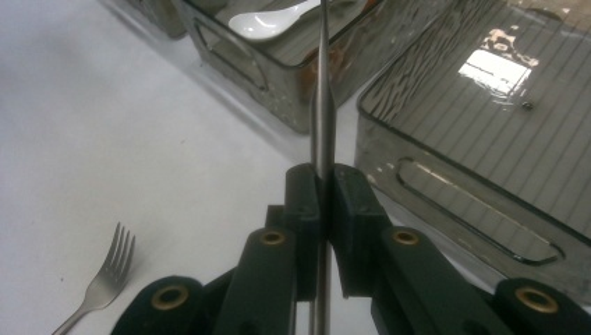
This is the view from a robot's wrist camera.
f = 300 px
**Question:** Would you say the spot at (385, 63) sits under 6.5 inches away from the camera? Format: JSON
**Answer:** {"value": false}

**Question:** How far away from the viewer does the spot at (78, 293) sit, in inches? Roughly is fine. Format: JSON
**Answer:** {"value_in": 8}

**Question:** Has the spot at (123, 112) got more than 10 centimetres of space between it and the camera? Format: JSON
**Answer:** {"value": true}

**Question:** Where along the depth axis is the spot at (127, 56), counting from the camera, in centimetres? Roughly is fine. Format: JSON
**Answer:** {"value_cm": 32}

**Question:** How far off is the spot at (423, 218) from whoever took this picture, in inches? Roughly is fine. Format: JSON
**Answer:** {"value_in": 8}

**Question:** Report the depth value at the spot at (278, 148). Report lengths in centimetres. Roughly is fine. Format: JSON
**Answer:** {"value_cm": 25}

